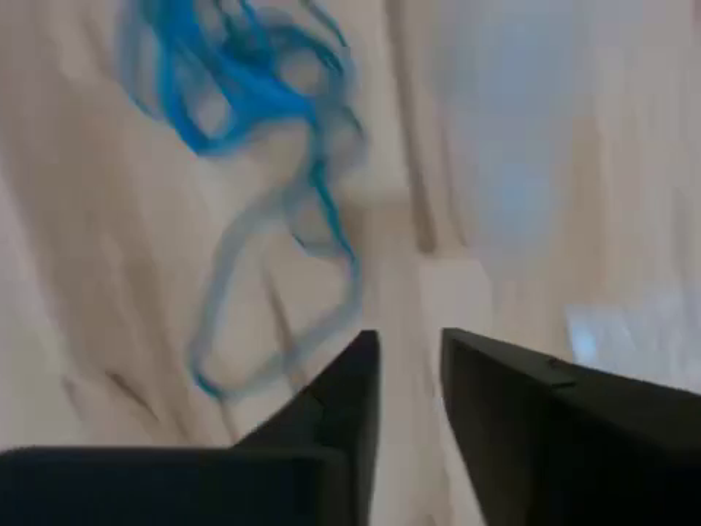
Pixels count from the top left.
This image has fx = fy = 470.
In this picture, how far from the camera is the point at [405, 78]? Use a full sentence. Looking through the camera, the point at [405, 78] is about 20.2 centimetres away.
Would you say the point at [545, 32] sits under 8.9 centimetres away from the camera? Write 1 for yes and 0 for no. 0
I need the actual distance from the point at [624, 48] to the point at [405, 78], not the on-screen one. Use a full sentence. The actual distance between the point at [624, 48] and the point at [405, 78] is close to 9.7 centimetres.
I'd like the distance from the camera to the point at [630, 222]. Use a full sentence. The camera sees the point at [630, 222] at a depth of 21.7 centimetres.
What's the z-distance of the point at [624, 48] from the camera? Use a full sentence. The z-distance from the camera to the point at [624, 48] is 20.1 centimetres.
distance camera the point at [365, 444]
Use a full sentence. Measured from the camera, the point at [365, 444] is 8.4 centimetres away.
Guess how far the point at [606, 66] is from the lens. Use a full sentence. From the lens, the point at [606, 66] is about 20.2 centimetres away.
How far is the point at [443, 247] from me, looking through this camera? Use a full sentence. From where the picture was taken, the point at [443, 247] is about 21.8 centimetres away.
